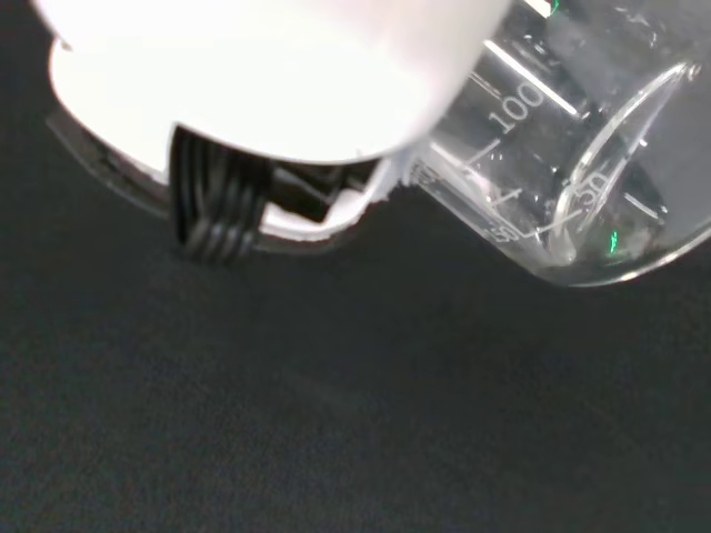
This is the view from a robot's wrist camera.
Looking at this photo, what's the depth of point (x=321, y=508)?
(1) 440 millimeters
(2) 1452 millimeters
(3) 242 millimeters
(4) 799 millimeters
3

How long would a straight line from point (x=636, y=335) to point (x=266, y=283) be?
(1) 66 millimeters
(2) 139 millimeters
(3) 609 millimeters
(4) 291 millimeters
2

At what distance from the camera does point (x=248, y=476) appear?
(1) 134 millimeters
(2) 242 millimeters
2

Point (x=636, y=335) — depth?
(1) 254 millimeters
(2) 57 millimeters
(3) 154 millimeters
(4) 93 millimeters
1

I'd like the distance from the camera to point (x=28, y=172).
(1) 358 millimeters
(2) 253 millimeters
2

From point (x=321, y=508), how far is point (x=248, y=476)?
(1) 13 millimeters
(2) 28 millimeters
2

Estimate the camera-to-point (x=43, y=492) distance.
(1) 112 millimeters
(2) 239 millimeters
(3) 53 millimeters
2

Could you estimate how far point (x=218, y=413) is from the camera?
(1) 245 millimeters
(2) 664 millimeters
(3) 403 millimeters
1

